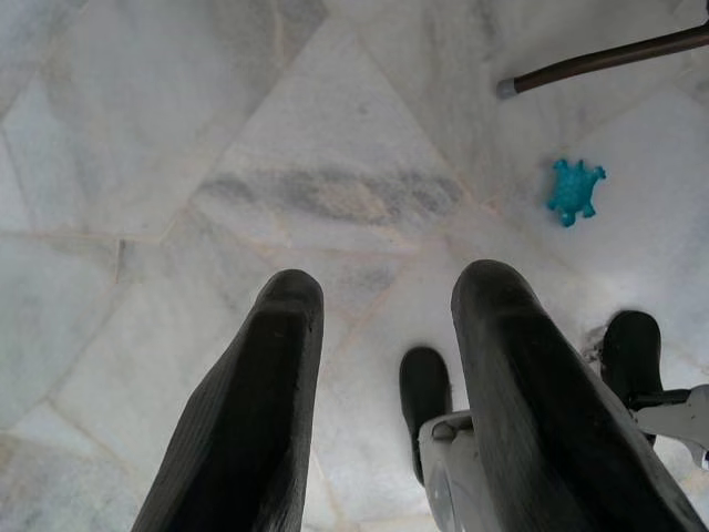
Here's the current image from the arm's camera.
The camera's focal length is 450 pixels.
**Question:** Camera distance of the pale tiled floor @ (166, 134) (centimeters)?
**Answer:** 67.6 cm

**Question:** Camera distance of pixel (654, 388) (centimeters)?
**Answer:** 58.0 cm

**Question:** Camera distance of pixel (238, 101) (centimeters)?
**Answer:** 66.6 cm

